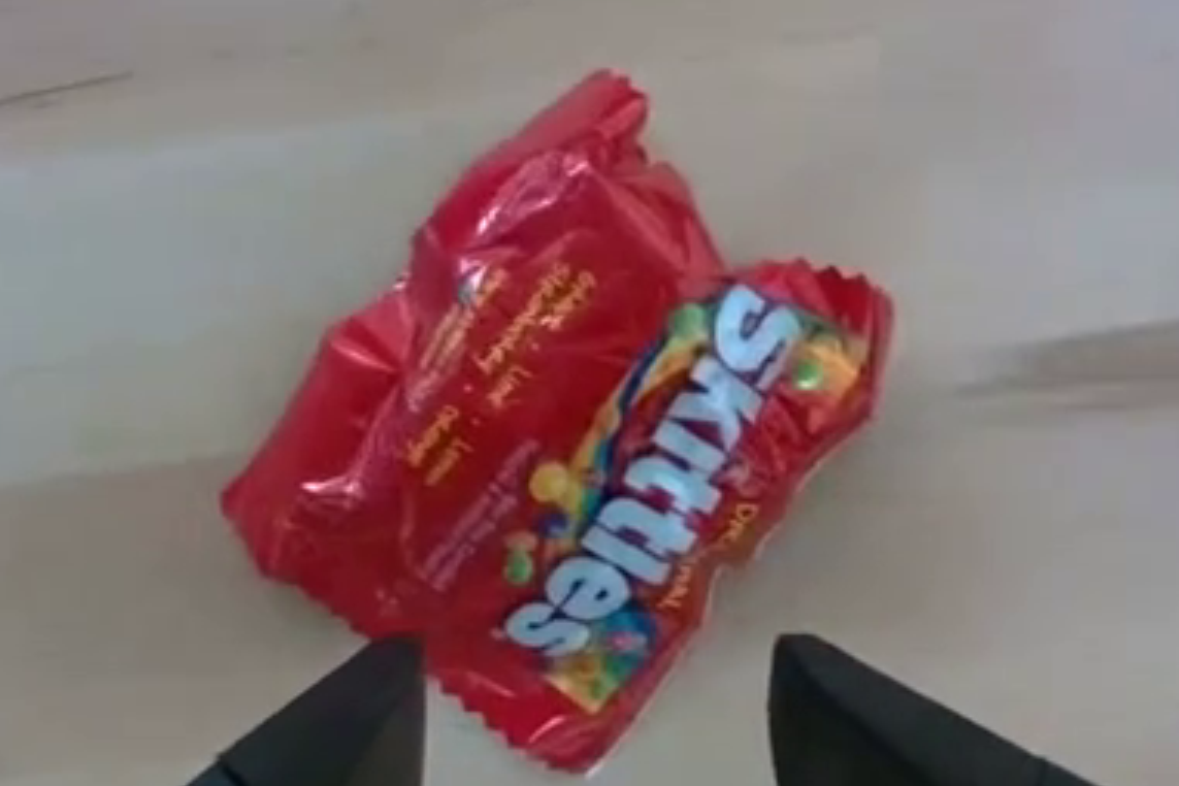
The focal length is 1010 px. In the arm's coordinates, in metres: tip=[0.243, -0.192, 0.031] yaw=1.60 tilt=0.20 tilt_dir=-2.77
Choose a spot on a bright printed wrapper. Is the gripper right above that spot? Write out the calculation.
Bright printed wrapper: pixel (564, 422)
Going straight down, the gripper lands at: (620, 617)
Offset right in the image ~ -0.008 m
Offset up in the image ~ 0.027 m
Image right, in the arm's axes = (cos(yaw), sin(yaw)) = (cos(1.60), sin(1.60)) = (-0.029, 1.000)
Image up, in the arm's axes = (-sin(yaw), cos(yaw)) = (-1.000, -0.029)
Move = offset right * image right + offset up * image up = -0.008 * (-0.029, 1.000) + 0.027 * (-1.000, -0.029) = (-0.027, -0.009) m
Target = tip + move = (0.243, -0.192) + (-0.027, -0.009) = (0.216, -0.201) m
Distance to move = sqrt((-0.027)**2 + (-0.009)**2) = 0.028 m
Lined up (within 0.02 m)? 0.028 >= 0.02, so no
